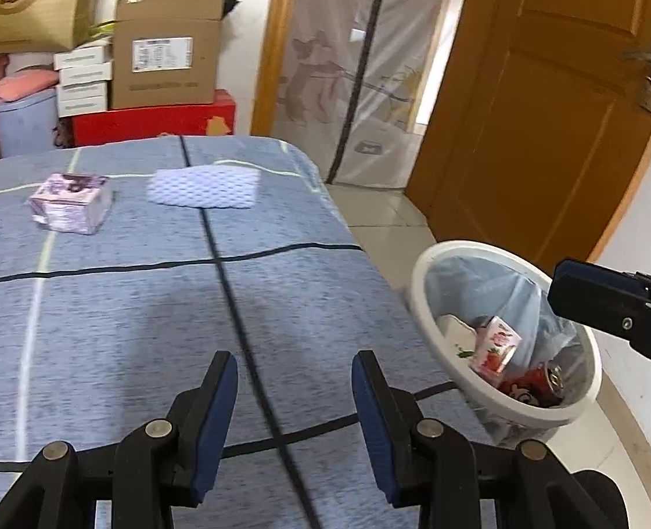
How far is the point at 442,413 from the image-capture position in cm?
22.0

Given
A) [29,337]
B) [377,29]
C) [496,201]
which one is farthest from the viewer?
[377,29]

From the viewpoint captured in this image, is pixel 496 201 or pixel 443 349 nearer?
pixel 443 349

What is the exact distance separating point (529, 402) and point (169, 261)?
389 millimetres

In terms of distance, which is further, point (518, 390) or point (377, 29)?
point (377, 29)

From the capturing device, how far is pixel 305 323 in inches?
10.27

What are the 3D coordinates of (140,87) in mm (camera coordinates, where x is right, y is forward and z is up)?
(-401, 642, 394)

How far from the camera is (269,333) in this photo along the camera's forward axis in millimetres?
247

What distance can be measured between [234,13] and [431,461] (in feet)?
3.30

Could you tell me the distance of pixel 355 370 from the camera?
115mm

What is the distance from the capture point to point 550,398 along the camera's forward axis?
30.6 cm

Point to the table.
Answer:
(98, 325)

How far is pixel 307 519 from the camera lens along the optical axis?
15.1 centimetres

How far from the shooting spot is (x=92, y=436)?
153mm

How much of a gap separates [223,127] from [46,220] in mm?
620

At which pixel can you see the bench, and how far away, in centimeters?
(68, 325), 20.3 centimeters

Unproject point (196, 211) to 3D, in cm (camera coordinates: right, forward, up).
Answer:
(-12.9, 34.0, 5.3)

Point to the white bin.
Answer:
(441,261)

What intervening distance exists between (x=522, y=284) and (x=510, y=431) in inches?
8.89

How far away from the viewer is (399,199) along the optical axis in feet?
5.44

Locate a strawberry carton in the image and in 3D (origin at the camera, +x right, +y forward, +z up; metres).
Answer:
(496, 345), at (0.211, 0.395, -0.098)
